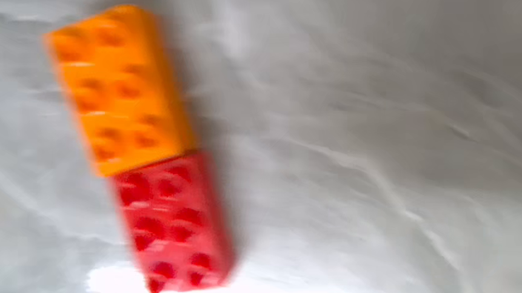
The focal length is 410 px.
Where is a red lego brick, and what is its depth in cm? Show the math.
Pixel: (173, 216)
Edges: (157, 163), (193, 288)
Apparent size = √((193 − 157)² + (288 − 163)²) = 130 px
Actual size ≈ 4.5 cm
Depth = focal length × actual size ÷ apparent size = 410 × 4.5 ÷ 130 = 14.2 cm
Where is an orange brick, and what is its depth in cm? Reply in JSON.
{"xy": [116, 77], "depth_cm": 13.8}
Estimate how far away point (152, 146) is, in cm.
14.3
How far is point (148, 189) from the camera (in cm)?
14.7
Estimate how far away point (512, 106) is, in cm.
14.7
